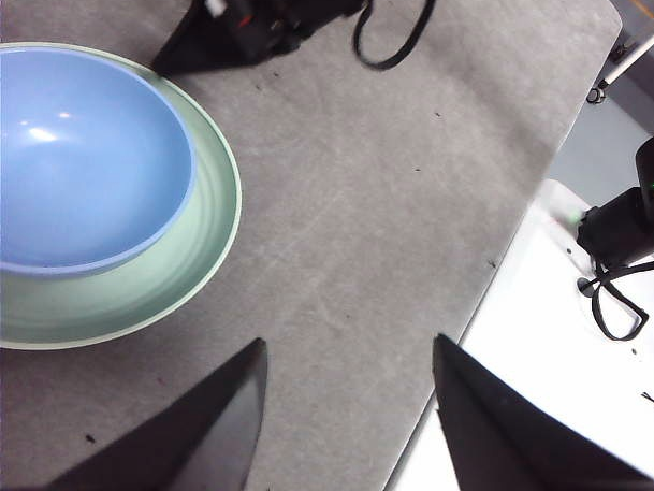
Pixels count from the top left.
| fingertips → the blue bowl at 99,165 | 245 millimeters |
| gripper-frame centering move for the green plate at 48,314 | 160 millimeters left / 59 millimeters down |
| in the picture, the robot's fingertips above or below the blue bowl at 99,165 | below |
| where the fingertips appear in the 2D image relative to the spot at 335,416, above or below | above |
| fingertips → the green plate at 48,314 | 210 millimeters |
